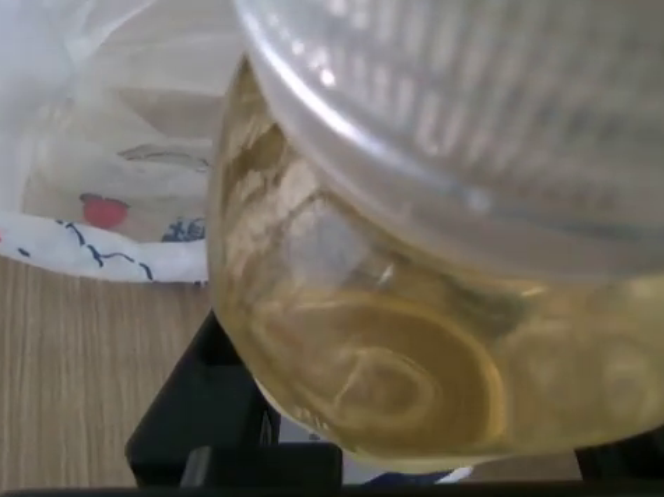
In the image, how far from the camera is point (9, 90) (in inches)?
11.11

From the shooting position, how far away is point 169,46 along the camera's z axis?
0.307 metres

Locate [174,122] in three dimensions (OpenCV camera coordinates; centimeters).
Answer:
(-11.4, -9.2, 33.9)

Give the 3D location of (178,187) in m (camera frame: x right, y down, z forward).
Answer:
(-0.102, -0.041, 0.315)

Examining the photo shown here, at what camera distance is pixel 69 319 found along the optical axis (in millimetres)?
256

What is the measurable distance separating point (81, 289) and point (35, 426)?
73 mm

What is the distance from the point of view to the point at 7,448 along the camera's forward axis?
0.714 ft

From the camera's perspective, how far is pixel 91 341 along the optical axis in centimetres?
25.1

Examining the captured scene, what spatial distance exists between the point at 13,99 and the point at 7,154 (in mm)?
35

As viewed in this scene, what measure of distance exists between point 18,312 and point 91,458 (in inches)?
3.57

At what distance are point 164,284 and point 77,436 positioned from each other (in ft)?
0.290

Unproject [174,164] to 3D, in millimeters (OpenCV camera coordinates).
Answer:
(-108, -59, 323)

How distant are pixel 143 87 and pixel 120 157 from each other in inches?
2.06

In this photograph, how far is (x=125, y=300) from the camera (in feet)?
0.877

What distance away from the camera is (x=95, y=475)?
0.216m

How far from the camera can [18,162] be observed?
0.933ft

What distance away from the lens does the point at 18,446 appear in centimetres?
21.9
